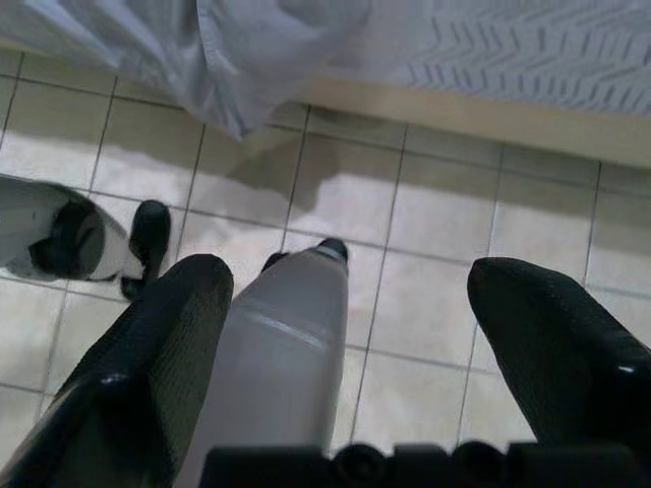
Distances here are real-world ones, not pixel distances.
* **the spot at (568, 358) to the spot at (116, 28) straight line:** 46.1 centimeters
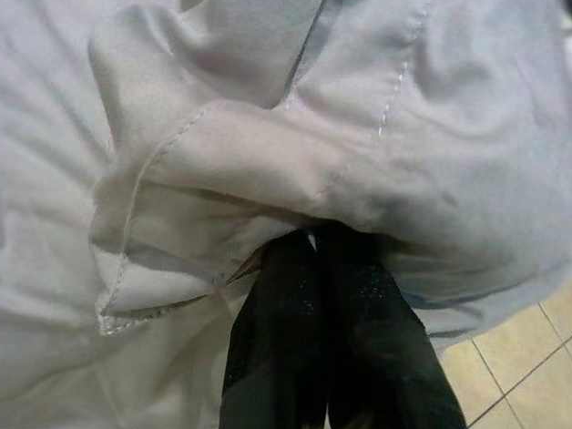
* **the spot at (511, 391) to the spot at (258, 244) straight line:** 86.8 centimeters
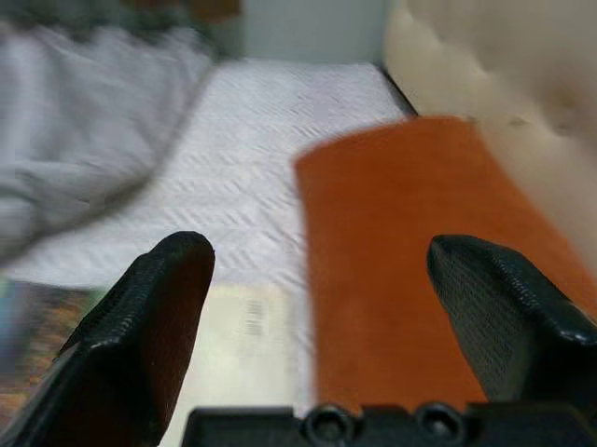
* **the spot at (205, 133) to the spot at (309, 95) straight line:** 25.6 centimeters
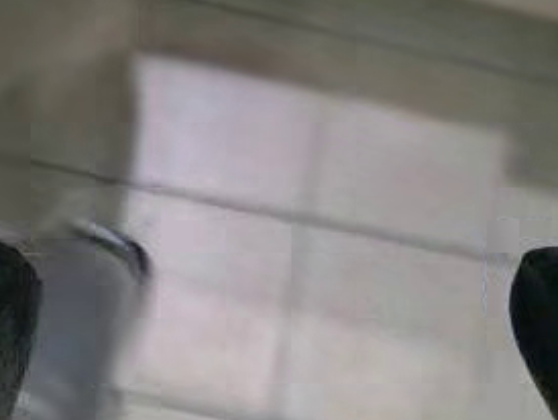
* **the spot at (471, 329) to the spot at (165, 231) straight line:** 27.5 centimeters
